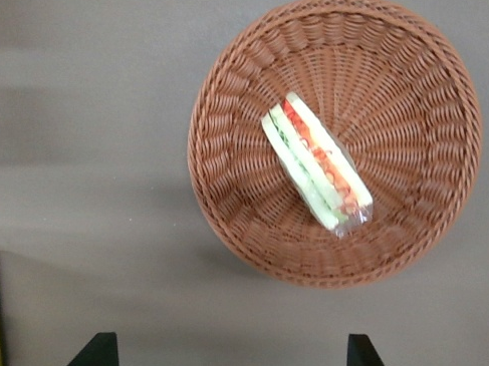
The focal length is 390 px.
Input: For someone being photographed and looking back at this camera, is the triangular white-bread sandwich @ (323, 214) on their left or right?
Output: Left
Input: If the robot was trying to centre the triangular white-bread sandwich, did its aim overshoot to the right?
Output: No
